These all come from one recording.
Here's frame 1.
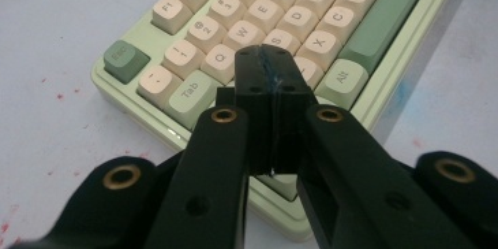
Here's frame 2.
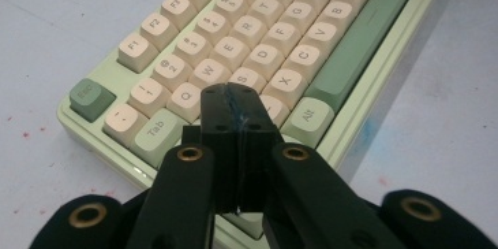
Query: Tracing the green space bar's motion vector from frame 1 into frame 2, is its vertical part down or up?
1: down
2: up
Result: 1
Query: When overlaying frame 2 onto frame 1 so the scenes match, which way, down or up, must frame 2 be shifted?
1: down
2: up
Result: 2
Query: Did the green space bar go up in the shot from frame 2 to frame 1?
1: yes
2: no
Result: 1
